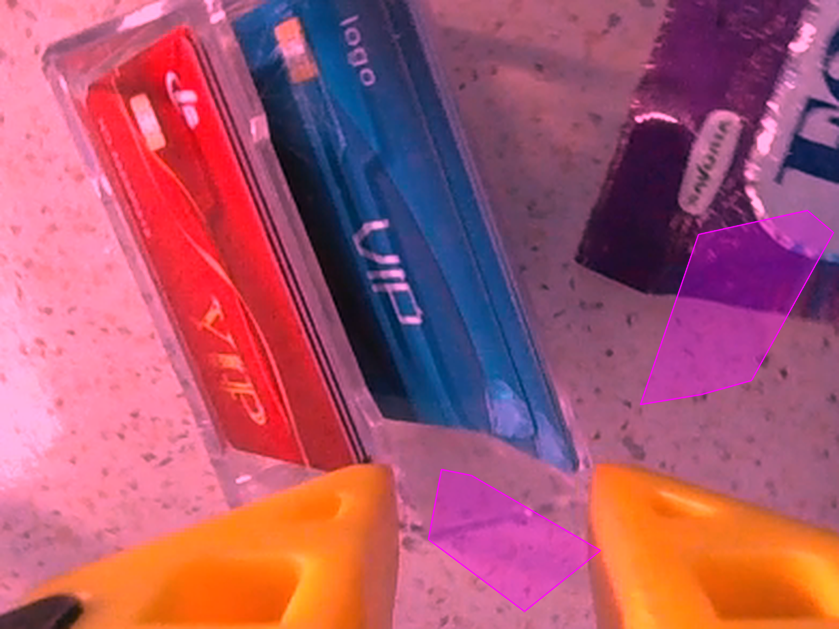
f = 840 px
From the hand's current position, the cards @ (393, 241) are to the left.
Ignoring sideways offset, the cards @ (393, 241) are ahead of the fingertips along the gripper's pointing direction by 6 cm.
